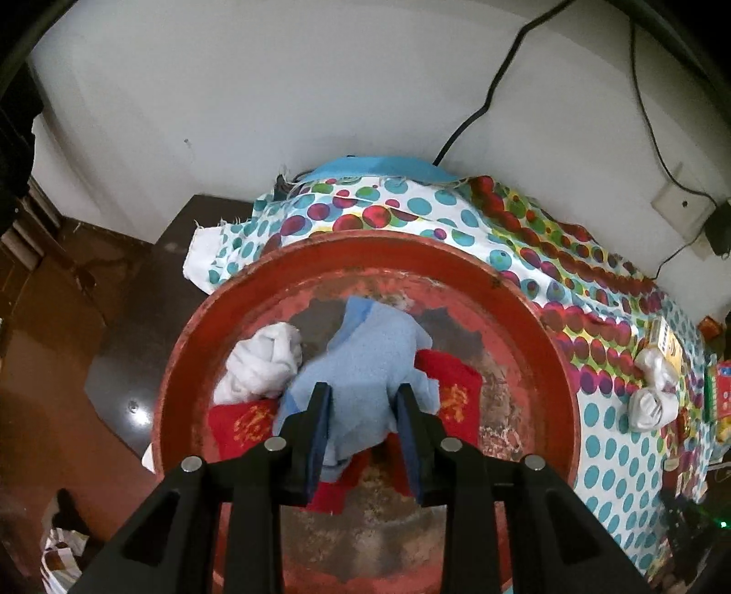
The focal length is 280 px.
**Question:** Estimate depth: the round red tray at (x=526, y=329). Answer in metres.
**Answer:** 0.21 m

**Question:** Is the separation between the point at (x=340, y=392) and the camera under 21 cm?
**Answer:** yes

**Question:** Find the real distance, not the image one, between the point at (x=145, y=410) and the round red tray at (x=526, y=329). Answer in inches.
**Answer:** 20 in

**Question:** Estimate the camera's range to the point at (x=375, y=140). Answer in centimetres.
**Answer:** 31 cm

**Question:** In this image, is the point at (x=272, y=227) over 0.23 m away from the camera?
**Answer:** yes

